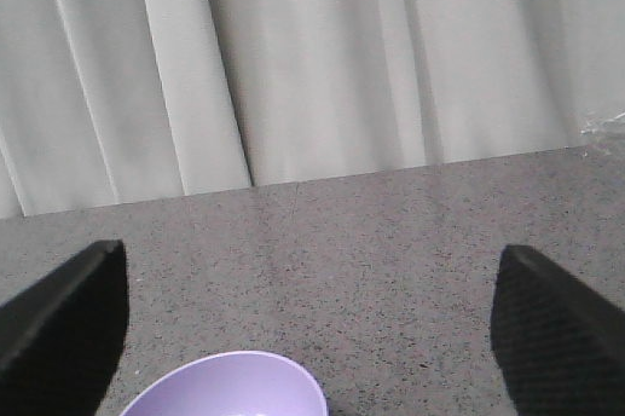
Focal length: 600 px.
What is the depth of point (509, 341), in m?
0.115
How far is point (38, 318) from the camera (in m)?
0.086
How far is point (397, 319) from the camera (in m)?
0.506
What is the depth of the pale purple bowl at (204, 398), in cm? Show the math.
Actual size: about 12.1 cm
Edges: (136, 398), (324, 398)
Size in pixels = 324 - 136 = 188 px
Depth = focal length * actual size / size in pixels = 600 * 12.1 / 188 = 38.6 cm
